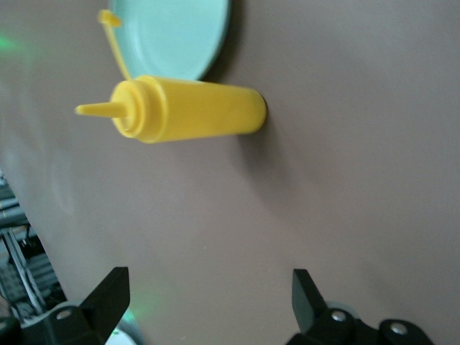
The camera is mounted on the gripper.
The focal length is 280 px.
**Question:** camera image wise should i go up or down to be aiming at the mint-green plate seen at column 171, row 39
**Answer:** For pointing at the mint-green plate seen at column 171, row 39, the required shift in the wrist image is up.

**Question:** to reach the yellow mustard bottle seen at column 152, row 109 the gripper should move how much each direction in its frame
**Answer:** To land the fingertips on the yellow mustard bottle seen at column 152, row 109, translate the gripper 4.0 centimetres to the left, 9.8 centimetres up and 2.6 centimetres forward.

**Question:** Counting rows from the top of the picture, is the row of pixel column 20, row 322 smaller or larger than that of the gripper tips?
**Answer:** The row number is larger for pixel column 20, row 322.

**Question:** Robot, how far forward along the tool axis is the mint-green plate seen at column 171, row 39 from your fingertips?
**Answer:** The axial distance from the jaws to the mint-green plate seen at column 171, row 39 is 20.7 centimetres.

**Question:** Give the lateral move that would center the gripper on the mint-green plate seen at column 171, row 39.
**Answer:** The left/right gap between the gripper fingers and the mint-green plate seen at column 171, row 39 measures 6.3 centimetres to the left.

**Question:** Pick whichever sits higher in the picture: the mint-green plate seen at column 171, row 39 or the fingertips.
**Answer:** In the picture, the mint-green plate seen at column 171, row 39 appears higher than the fingertips.

